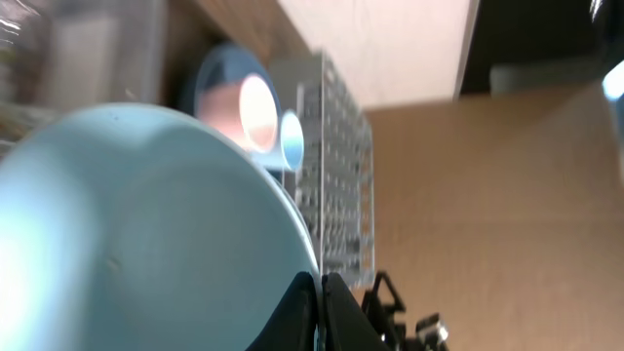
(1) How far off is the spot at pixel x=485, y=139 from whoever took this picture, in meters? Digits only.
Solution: 1.007
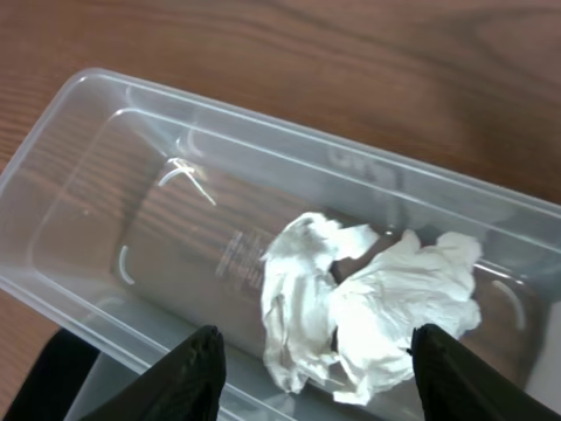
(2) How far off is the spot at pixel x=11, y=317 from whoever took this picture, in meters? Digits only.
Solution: 0.316
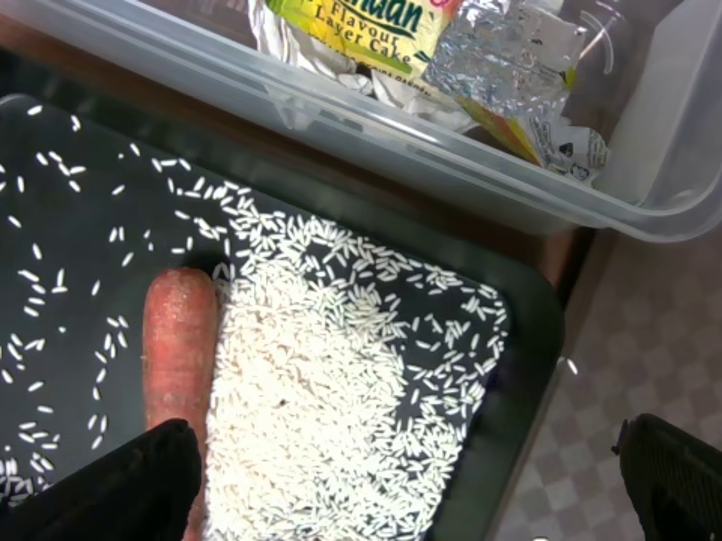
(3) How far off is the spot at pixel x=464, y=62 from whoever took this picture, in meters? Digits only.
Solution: 0.187
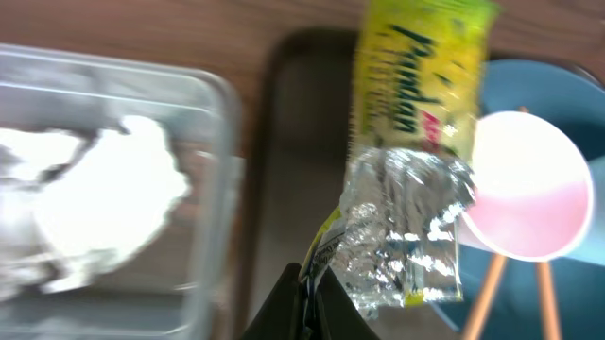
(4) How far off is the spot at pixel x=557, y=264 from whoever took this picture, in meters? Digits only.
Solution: 0.231
